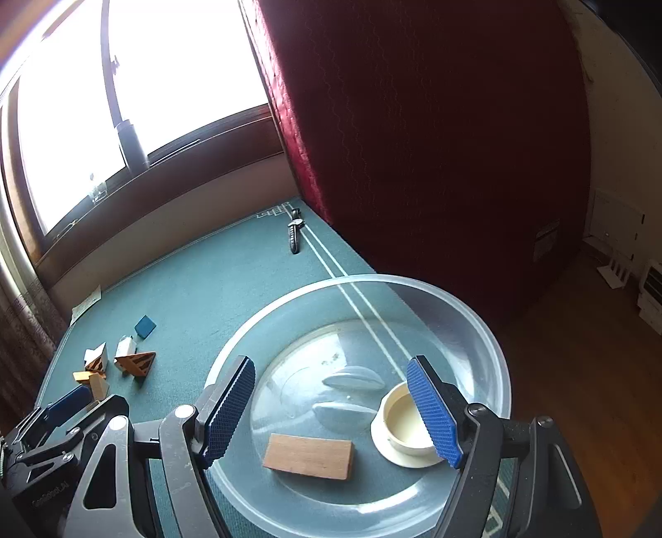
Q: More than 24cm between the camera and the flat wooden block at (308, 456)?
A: No.
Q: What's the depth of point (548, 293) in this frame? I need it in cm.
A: About 97.2cm from the camera.
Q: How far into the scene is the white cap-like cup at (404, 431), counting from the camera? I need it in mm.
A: 143mm.
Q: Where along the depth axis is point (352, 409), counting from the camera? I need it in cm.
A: 17.6cm, roughly.
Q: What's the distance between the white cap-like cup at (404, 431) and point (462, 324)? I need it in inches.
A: Around 3.7in.
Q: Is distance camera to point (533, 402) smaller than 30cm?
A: No.
